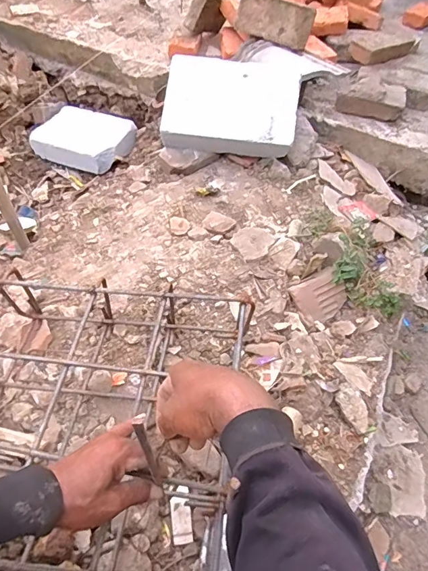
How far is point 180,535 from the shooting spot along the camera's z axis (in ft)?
1.979

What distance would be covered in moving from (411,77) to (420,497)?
1136 mm

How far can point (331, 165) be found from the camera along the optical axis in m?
1.131

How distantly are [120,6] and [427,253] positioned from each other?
1.399 metres

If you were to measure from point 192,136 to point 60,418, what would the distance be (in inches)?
26.95

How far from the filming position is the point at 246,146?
3.351 feet

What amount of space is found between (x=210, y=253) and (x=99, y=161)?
0.646 m

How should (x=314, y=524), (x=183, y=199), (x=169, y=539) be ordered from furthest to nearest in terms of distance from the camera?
(x=183, y=199) > (x=169, y=539) > (x=314, y=524)

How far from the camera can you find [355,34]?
4.438 feet

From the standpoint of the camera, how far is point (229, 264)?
87.5 cm

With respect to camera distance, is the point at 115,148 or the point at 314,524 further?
the point at 115,148

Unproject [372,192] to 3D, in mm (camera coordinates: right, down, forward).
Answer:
(396, -232, 1063)

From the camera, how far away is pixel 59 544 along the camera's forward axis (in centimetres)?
55.3

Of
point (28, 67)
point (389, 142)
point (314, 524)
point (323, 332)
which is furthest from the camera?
point (28, 67)

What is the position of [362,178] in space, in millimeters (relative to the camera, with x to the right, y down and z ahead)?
(383, -276, 1092)

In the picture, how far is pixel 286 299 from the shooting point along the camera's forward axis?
86.0 centimetres

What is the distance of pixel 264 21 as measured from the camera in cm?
121.0

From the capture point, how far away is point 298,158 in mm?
1080

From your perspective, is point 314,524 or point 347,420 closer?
point 314,524

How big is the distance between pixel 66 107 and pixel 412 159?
44.51 inches

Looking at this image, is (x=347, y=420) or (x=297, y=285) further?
(x=297, y=285)

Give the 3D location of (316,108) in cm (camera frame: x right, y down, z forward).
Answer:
(29.8, -51.3, 122.8)

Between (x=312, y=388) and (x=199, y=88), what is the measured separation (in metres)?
0.737
